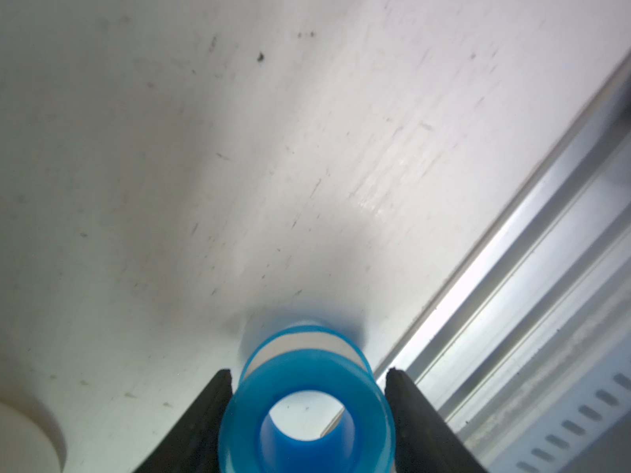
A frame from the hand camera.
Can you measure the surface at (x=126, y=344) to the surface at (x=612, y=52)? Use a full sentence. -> As the crow flies, the surface at (x=126, y=344) to the surface at (x=612, y=52) is 19.8 cm.
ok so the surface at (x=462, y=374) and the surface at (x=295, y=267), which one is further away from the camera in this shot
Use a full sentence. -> Between the surface at (x=462, y=374) and the surface at (x=295, y=267), the greater distance from the camera belongs to the surface at (x=462, y=374).
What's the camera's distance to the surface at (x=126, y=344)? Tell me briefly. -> The surface at (x=126, y=344) is at a depth of 10.9 cm.
